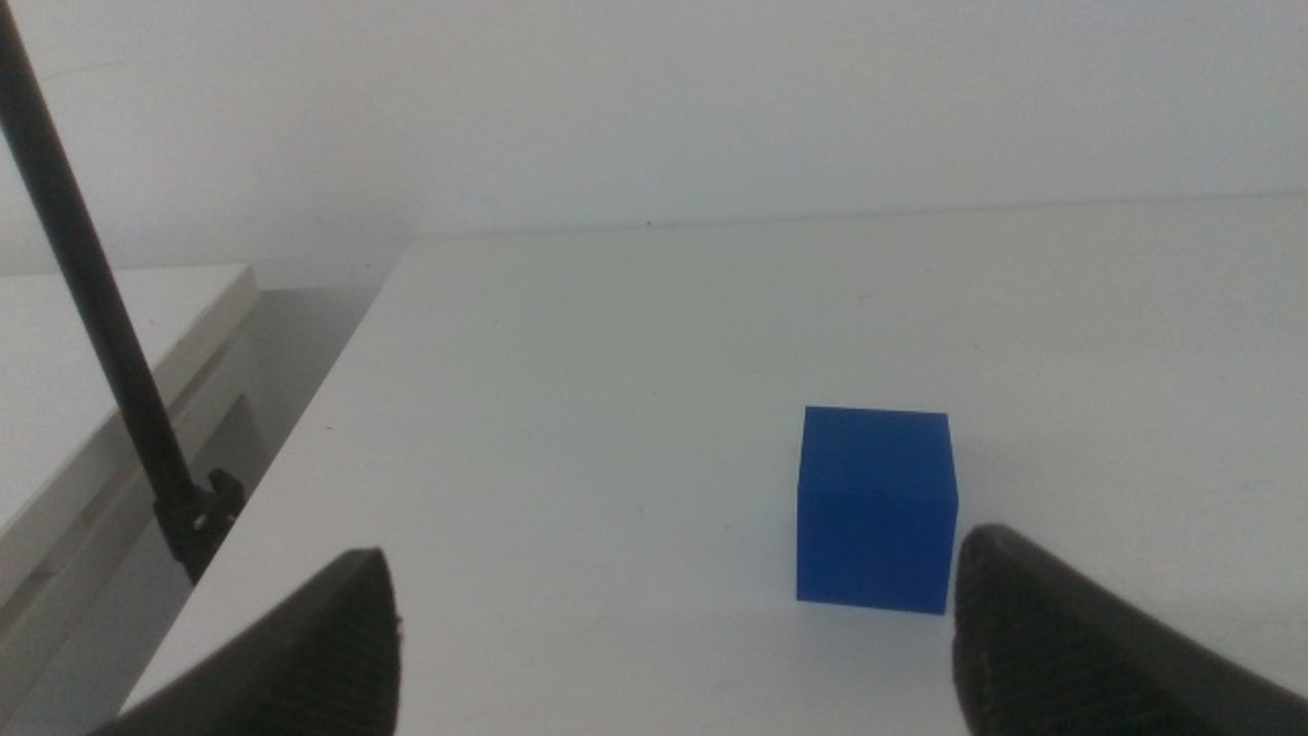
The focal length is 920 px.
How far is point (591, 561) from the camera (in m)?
0.362
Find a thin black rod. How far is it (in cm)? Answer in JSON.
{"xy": [101, 307], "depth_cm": 41.4}
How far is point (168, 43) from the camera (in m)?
0.589
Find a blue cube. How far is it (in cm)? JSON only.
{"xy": [875, 508], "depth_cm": 30.3}
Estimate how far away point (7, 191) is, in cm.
64.1
